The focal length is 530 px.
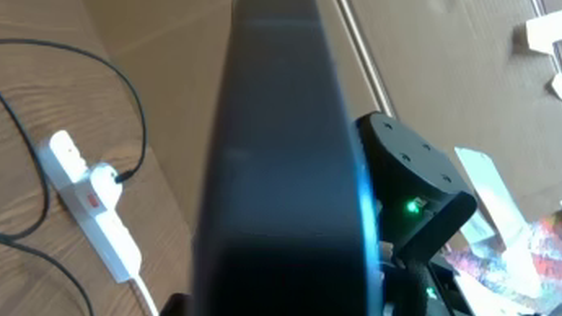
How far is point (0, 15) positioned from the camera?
0.644 m

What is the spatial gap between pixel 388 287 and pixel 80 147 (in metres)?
0.546

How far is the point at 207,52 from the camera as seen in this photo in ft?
3.271

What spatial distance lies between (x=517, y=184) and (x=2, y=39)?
898 mm

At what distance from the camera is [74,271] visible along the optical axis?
57.6cm

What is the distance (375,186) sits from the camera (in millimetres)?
250

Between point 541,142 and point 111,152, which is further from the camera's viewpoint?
point 541,142

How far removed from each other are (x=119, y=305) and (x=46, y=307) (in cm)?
15.3

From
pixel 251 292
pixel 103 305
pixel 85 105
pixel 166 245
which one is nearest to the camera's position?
pixel 251 292

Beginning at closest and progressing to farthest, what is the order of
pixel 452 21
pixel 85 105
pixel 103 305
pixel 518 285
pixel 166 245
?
pixel 103 305 → pixel 85 105 → pixel 166 245 → pixel 452 21 → pixel 518 285

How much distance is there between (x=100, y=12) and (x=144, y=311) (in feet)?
1.926

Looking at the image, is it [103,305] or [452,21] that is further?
[452,21]

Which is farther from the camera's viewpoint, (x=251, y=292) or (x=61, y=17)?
(x=61, y=17)

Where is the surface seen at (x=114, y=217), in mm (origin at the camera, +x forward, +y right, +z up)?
(671, -216, -77)

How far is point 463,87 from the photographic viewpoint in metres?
0.986

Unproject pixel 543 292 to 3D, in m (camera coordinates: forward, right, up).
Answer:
(1.064, 0.501, -0.258)

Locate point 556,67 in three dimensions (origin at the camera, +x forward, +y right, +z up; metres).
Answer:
(0.977, 0.485, 0.161)

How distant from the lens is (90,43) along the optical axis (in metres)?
0.925

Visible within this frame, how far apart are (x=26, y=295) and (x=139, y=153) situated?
475 millimetres

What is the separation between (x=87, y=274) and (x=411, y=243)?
1.456 ft

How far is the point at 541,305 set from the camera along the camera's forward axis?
1070mm

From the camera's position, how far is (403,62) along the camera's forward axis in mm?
979

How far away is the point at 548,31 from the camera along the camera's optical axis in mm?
965
